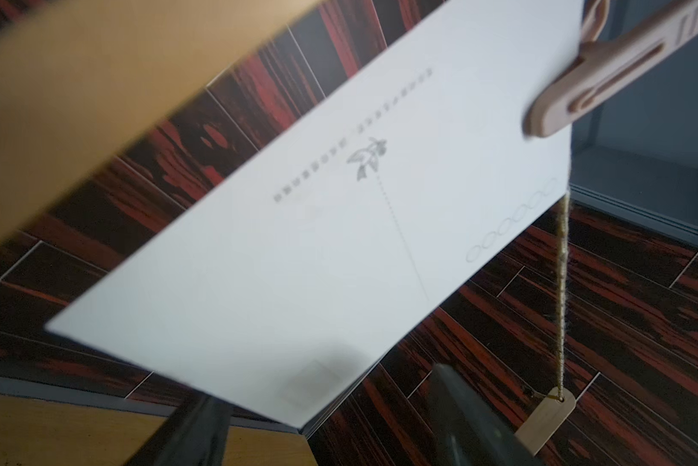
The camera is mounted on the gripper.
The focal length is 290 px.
Relative to my fingertips, how far to the side is the clothespin near (550,111) (centimeters)? Tell me briefly.
=> Measured sideways from the fingers, the position of the clothespin near (550,111) is 6.8 centimetres right.
